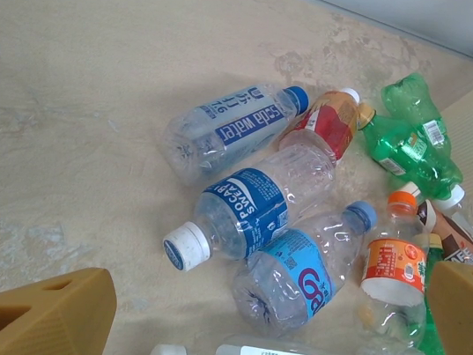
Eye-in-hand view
Suppose the robot picks up the blue-labelled bottle @ x=291, y=278, then the green bottle @ x=396, y=146. Which way does its hand move between the picks, right or left?
right
If a vertical line is drawn on the image halfway between the Pocari Sweat bottle @ x=244, y=210 and the green bottle @ x=396, y=146, is the green bottle @ x=396, y=146 to its left or right?
right
Counting pixel rows from the top of the image, which of the green bottle @ x=396, y=146 or the Pocari Sweat bottle @ x=244, y=210 has the lower row index?
the green bottle
